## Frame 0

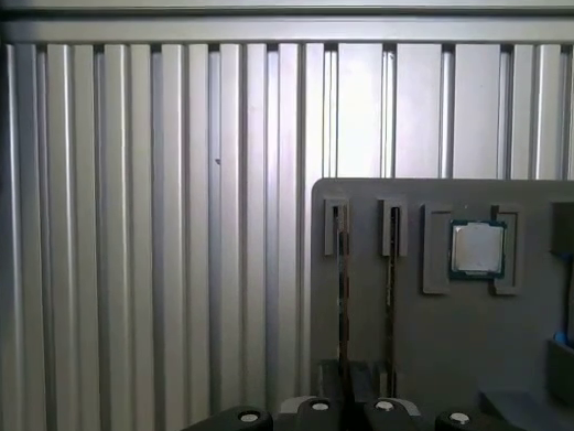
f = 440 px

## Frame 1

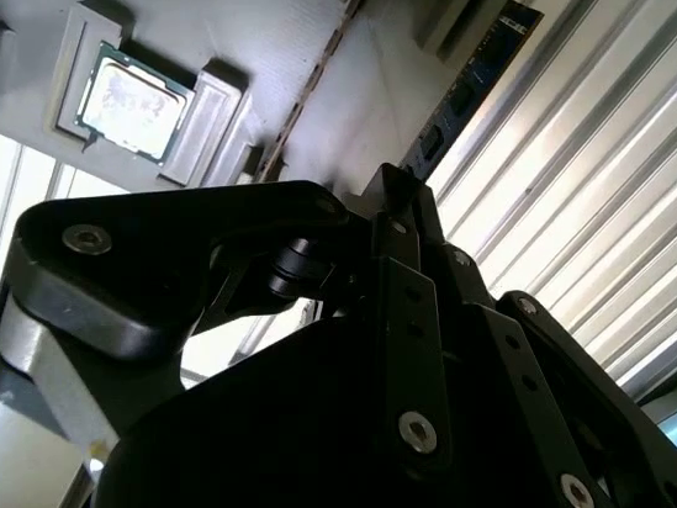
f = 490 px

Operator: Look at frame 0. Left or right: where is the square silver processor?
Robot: right
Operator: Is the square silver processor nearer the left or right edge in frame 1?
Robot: left
